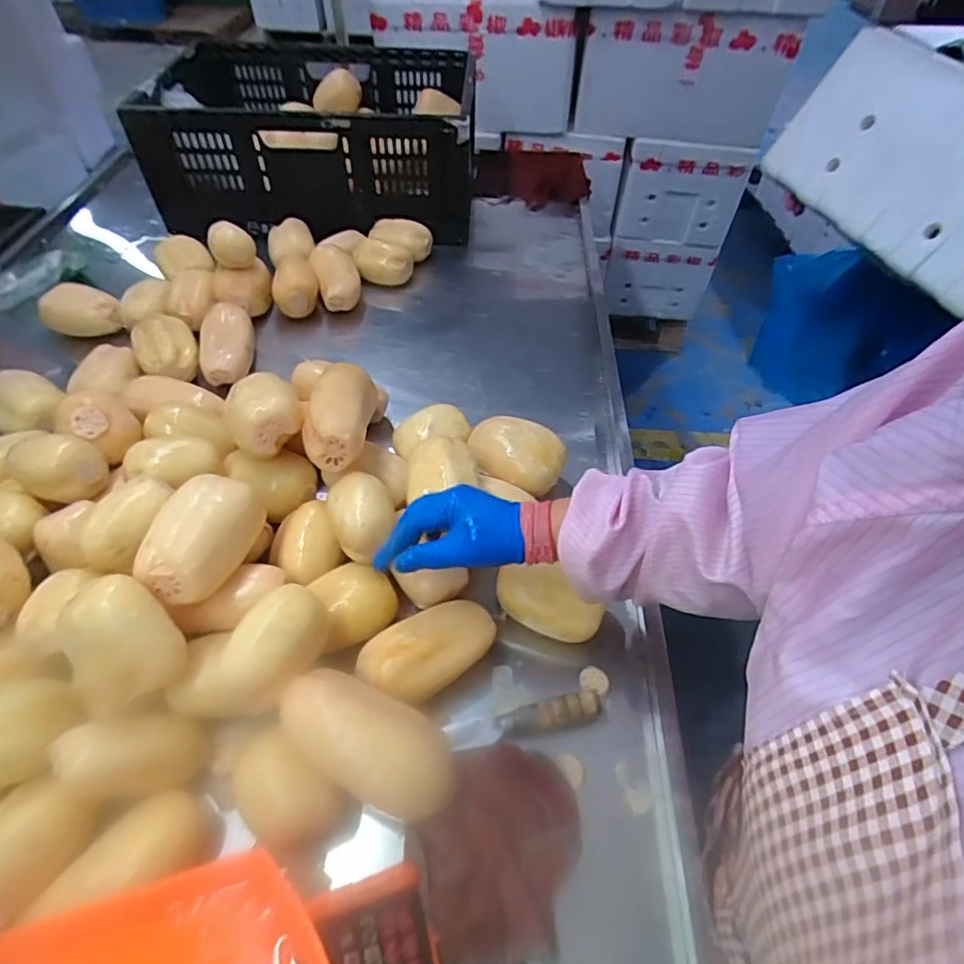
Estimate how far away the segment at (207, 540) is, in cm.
53.8
